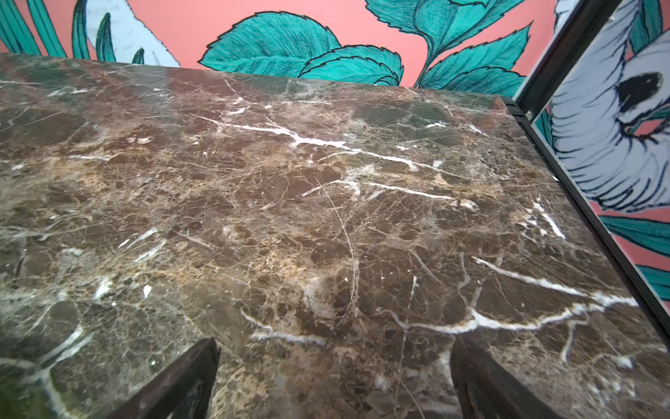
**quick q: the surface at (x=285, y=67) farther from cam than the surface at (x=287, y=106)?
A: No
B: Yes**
B

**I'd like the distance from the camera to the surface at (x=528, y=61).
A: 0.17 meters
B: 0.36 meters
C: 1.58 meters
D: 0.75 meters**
B

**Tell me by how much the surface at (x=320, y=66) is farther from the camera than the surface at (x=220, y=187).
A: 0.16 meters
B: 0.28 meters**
A

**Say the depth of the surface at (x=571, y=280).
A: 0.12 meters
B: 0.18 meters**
B

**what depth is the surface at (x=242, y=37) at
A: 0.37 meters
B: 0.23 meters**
A

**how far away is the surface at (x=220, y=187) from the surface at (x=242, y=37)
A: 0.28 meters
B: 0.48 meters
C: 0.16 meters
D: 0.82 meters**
A

